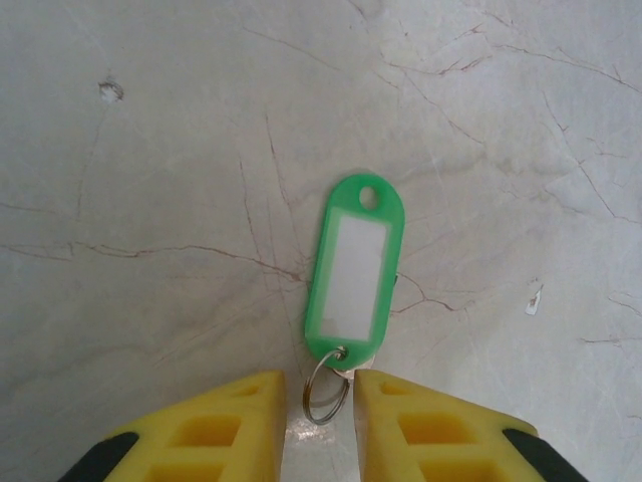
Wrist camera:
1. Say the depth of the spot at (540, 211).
Around 131 mm
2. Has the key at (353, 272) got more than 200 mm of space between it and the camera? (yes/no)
No
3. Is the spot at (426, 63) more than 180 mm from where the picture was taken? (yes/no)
No
